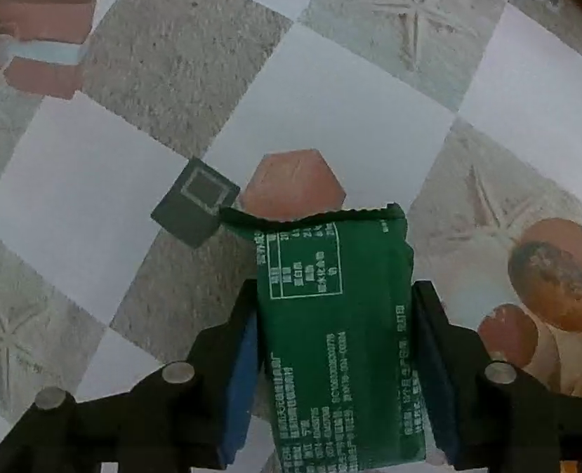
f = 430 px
Operator: What's the distance from my viewpoint to the checkered bench seen at (210, 52)? I need it in cm.
Robot: 13.5
Operator: Please tell me whether the green snack packet seen at (336, 347) or point (187, 141) is farther from the camera.
Robot: point (187, 141)
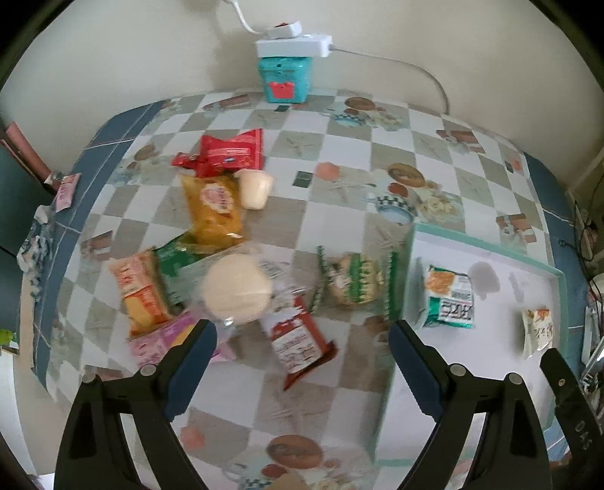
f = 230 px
Operator: What's the distance from my viewpoint to the green-and-white cracker packet seen at (449, 297)? I need it in cm.
Robot: 17.4
Operator: Please tell me whether the green-striped biscuit pack seen at (355, 284) or the jelly cup seen at (255, 188) is farther from the camera.
Robot: jelly cup
